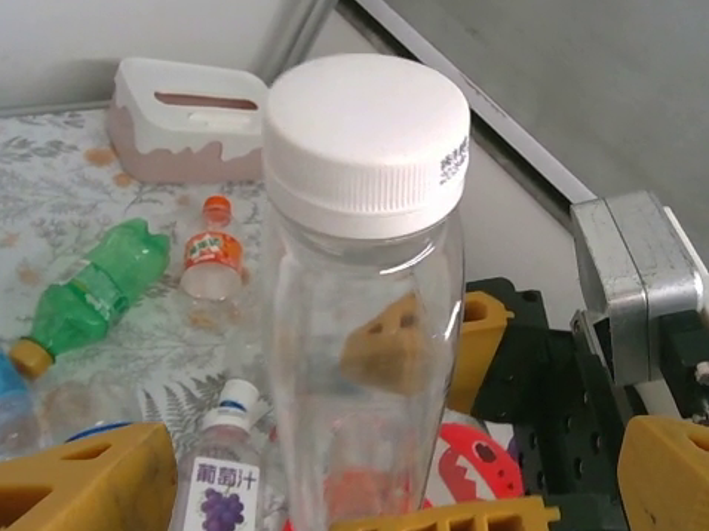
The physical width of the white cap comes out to 0.037 metres.
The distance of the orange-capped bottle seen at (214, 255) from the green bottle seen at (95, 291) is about 0.116 metres.
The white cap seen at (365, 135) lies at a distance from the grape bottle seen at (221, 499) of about 0.410 metres.
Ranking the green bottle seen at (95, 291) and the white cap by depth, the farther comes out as the green bottle.
